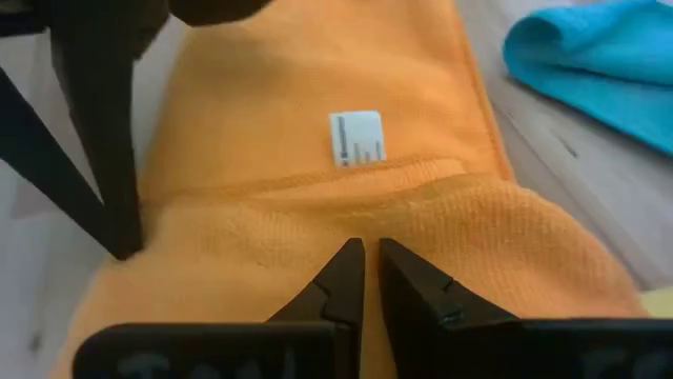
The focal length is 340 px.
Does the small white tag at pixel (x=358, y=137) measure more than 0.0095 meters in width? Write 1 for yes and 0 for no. 1
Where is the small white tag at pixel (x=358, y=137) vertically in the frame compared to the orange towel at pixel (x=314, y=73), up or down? Down
